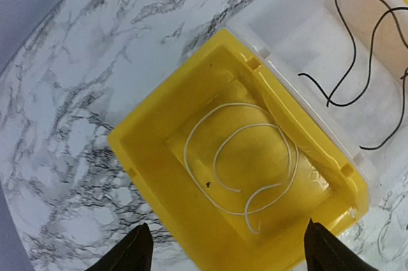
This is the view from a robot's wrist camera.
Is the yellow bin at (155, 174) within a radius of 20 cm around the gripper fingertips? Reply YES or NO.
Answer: YES
